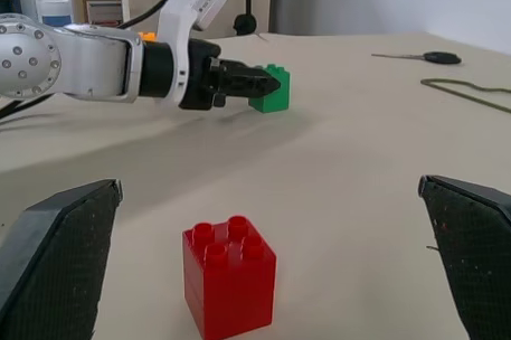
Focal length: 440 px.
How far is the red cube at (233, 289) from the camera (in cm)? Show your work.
Physical size ≈ 4.7 cm
Endpoints: (214, 225), (246, 330)
Apparent size = √((246 − 214)² + (330 − 225)²) = 110 px
Depth = focal length × physical size / apparent size = 440 × 4.7 / 110 = 18.8 cm
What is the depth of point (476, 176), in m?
0.328
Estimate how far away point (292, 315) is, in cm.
19.9
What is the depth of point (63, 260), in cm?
7.2
